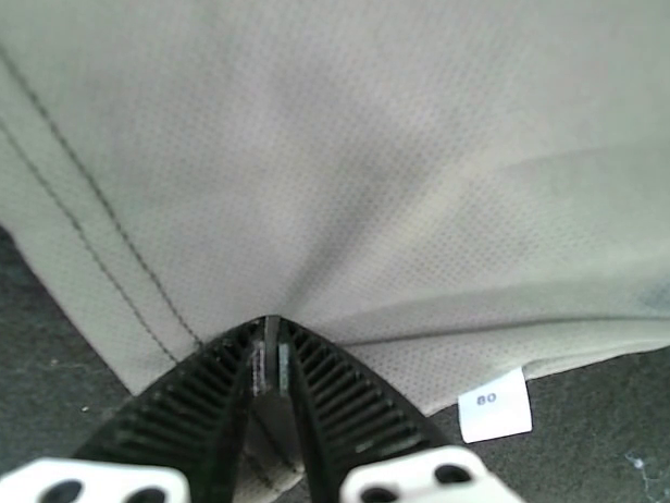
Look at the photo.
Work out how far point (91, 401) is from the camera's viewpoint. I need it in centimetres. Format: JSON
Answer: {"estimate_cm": 15.2}
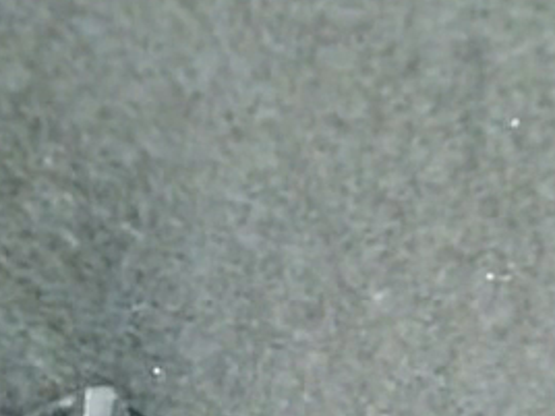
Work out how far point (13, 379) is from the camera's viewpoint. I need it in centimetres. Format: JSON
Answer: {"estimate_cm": 13.9}
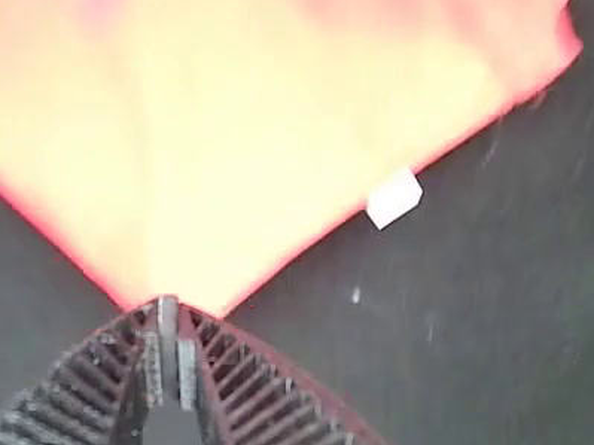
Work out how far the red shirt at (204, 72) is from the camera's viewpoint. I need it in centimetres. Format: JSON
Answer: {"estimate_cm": 20.3}
